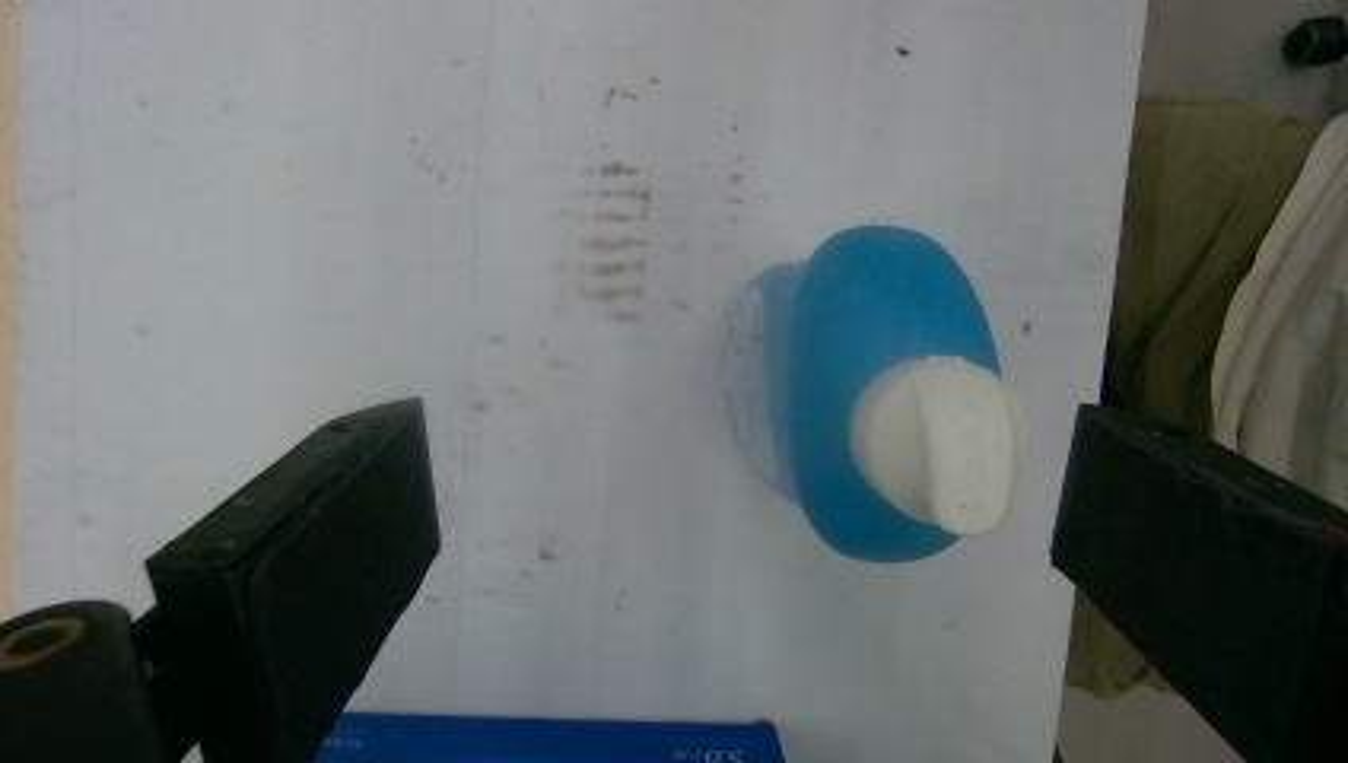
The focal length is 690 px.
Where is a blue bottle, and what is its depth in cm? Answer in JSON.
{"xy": [879, 421], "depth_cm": 13.8}
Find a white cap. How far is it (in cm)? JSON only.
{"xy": [939, 418], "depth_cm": 12.9}
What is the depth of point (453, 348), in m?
0.32
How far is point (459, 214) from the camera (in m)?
0.31
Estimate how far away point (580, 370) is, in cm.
31.8
